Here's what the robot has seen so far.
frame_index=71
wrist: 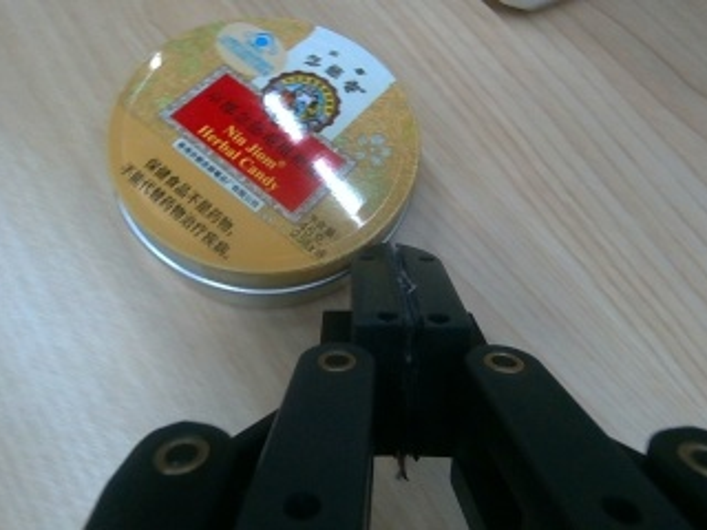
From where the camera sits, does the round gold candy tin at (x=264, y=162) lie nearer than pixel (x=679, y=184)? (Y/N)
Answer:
Y
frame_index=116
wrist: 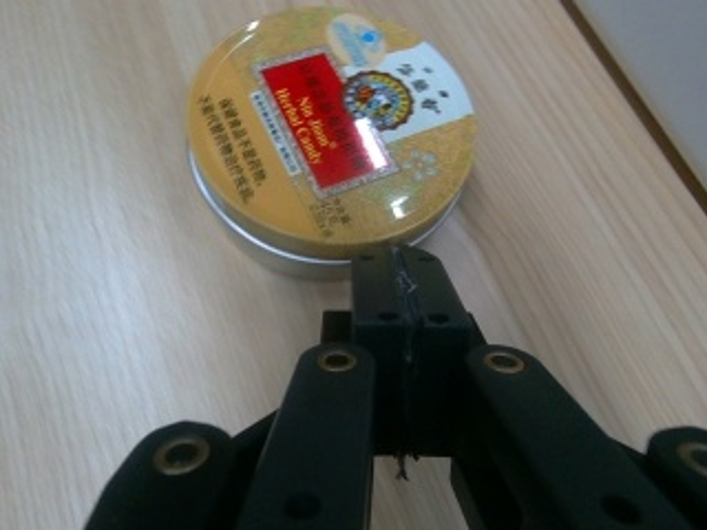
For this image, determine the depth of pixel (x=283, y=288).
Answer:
122 mm
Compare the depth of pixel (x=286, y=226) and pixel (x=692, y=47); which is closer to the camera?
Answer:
pixel (x=286, y=226)
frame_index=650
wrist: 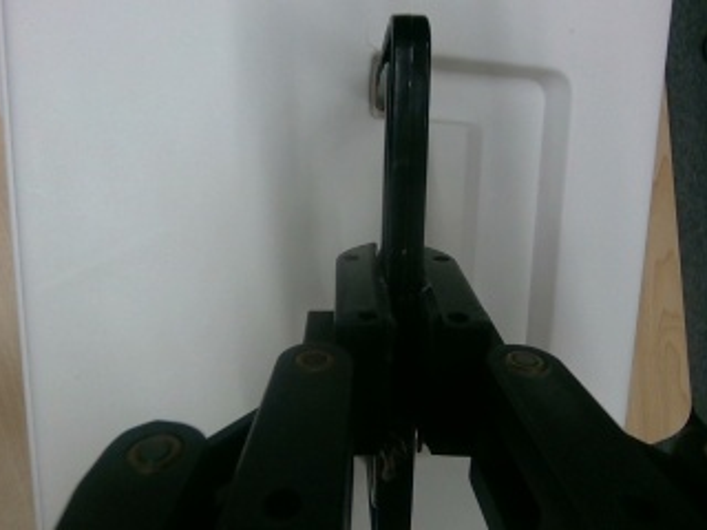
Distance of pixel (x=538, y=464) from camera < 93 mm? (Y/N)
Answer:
Y
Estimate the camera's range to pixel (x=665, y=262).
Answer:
411 mm
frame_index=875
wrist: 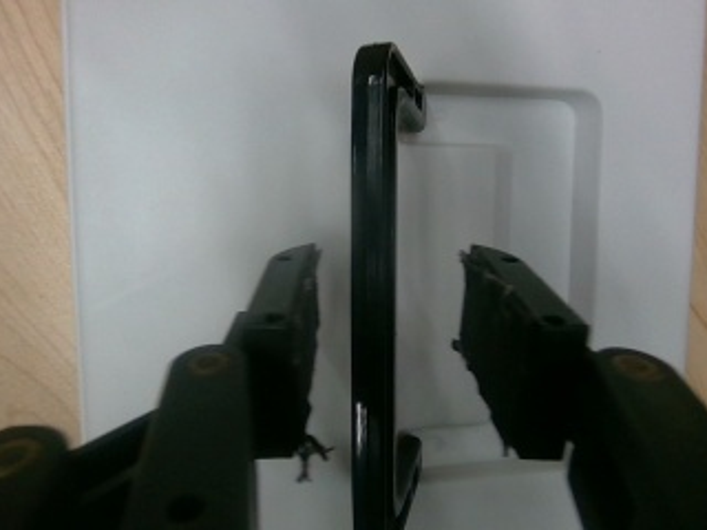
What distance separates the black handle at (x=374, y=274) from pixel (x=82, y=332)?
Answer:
99 mm
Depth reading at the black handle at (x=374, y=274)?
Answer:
80 mm
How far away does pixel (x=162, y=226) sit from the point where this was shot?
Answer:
132 mm
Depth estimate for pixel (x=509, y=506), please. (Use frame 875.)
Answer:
149 mm
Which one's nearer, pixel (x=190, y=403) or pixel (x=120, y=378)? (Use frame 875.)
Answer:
pixel (x=190, y=403)
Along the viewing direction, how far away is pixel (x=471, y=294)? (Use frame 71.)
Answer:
125 mm
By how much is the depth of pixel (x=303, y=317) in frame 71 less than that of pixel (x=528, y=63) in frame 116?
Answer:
43 mm
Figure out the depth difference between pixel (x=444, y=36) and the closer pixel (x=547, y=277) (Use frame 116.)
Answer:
27 mm
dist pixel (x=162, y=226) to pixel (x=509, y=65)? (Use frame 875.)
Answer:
107 mm
